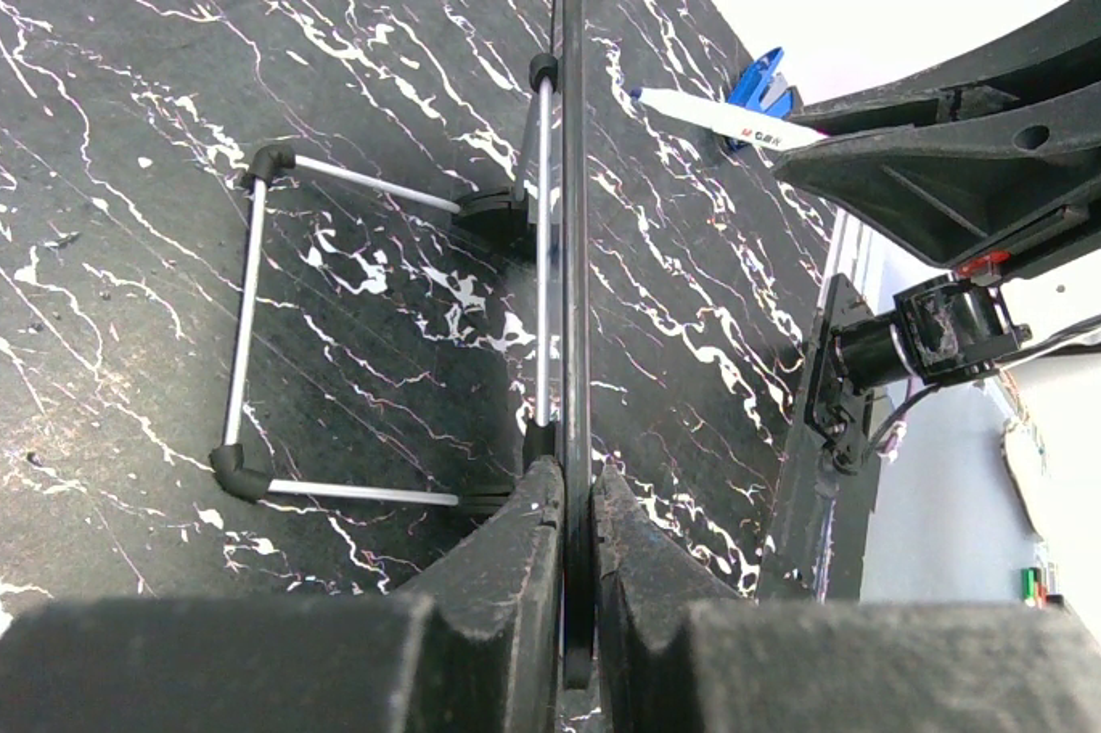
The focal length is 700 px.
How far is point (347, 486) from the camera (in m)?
0.296
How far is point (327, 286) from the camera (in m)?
0.316
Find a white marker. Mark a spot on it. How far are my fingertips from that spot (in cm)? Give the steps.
Where the fingertips would meet: at (575, 476), depth: about 14.9 cm
White marker: at (748, 127), depth: about 24.3 cm
Ahead = object depth - fingertip depth = 24.3 - 14.9 = 9.4 cm
Right of the fingertips: about 5.9 cm
Down from the fingertips: about -11.1 cm
Straight-line distance = sqrt(ahead^2 + right^2 + down^2) = sqrt(9.4^2 + 5.9^2 + (-11.1)^2) = 15.7 cm
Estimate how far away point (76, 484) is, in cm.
23.3
